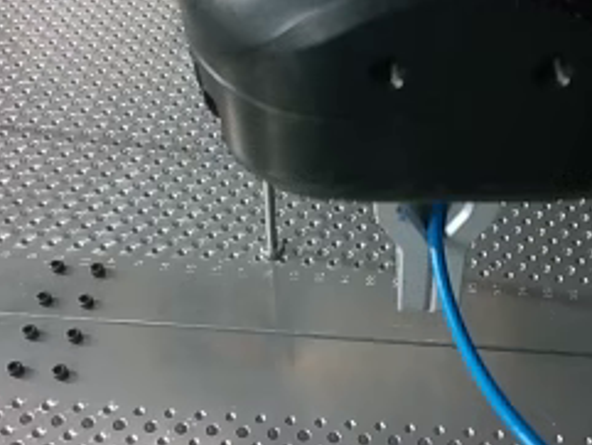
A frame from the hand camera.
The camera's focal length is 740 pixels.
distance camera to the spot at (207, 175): 65.8 centimetres
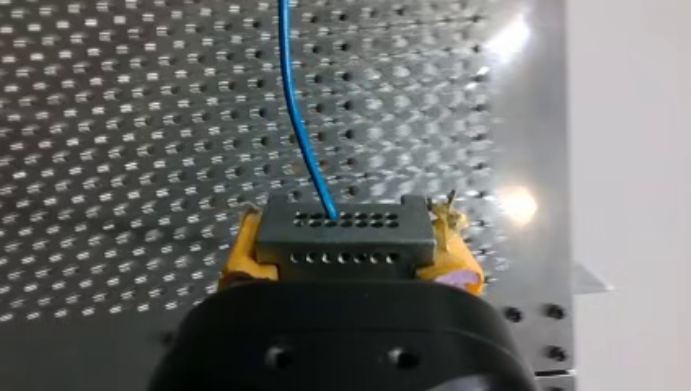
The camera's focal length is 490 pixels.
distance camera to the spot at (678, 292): 36.9 centimetres
